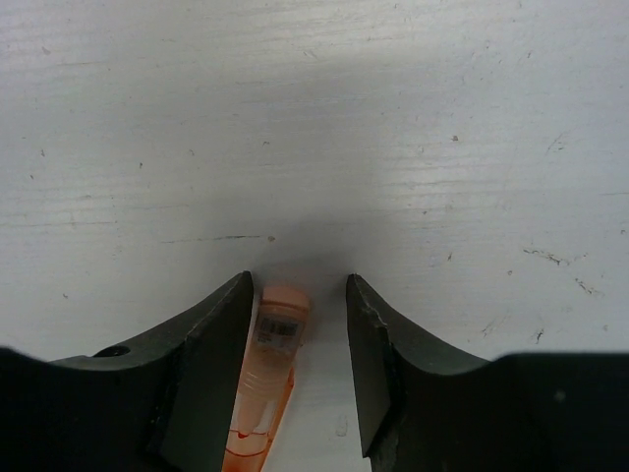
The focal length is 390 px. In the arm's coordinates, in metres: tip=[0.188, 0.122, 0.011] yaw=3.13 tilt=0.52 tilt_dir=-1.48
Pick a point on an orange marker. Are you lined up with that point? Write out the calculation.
Orange marker: pixel (265, 385)
Going straight down, the gripper lands at: (298, 284)
Offset right in the image ≈ -0.013 m
Offset up in the image ≈ -0.041 m
Image right, in the arm's axes = (cos(yaw), sin(yaw)) = (cos(3.13), sin(3.13)) = (-1.000, 0.012)
Image up, in the arm's axes = (-sin(yaw), cos(yaw)) = (-0.012, -1.000)
Move = offset right × image right + offset up × image up = -0.013 × (-1.000, 0.012) + (-0.041) × (-0.012, -1.000) = (0.013, 0.041) m
Goal = tip + move = (0.188, 0.122) + (0.013, 0.041) = (0.201, 0.163) m
Length of the move = √(0.013² + 0.041²) = 0.043 m
Lined up (within 0.02 m)? 0.043 ≥ 0.02, so no
